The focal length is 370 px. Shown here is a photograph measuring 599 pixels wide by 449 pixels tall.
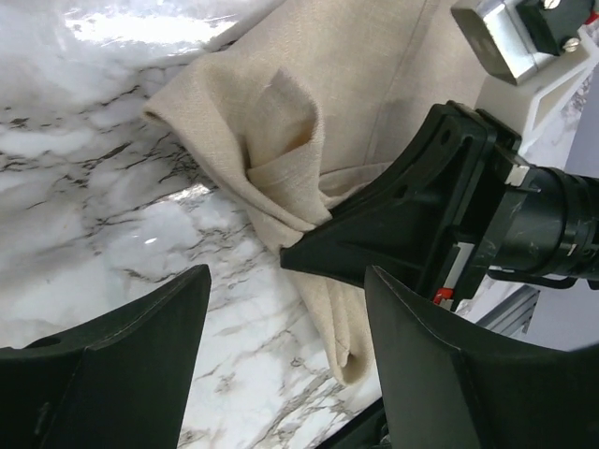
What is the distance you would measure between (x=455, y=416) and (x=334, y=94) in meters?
0.181

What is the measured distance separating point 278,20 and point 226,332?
0.573ft

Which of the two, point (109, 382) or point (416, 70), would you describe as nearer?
point (109, 382)

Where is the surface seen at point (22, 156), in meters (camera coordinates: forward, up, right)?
(0.134, 0.027, -0.103)

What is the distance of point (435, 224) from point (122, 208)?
148 millimetres

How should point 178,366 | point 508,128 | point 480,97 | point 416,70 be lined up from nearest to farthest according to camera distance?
point 178,366 → point 508,128 → point 480,97 → point 416,70

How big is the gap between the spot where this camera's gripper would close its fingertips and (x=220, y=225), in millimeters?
65

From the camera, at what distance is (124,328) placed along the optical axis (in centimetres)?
8.4

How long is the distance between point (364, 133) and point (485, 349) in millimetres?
187

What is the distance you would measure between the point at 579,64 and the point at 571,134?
0.438 m

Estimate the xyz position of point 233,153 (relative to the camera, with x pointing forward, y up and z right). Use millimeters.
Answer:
(154, 32, -29)

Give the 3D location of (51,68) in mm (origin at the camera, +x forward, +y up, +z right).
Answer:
(131, 58, -90)

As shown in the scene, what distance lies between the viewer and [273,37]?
0.541ft

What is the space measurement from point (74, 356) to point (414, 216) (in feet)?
0.525

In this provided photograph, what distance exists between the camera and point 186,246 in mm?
189

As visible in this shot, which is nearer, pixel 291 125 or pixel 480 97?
pixel 291 125

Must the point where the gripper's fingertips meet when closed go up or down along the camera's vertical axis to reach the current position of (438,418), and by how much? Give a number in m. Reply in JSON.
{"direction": "down", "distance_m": 0.019}

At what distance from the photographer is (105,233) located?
0.162 m

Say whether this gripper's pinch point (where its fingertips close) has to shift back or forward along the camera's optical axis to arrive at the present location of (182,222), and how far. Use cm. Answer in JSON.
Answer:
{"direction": "forward", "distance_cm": 3.3}

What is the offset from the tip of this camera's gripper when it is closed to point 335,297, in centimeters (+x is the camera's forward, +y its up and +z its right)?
(8.3, -2.5, 2.8)

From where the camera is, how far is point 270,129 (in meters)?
0.144

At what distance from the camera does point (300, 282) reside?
0.232 metres

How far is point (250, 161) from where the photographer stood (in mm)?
166

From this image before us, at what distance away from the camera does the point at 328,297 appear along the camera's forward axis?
0.755 ft

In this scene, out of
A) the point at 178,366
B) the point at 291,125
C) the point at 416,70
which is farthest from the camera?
the point at 416,70

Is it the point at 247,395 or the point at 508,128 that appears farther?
the point at 247,395

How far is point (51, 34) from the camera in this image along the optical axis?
127 millimetres
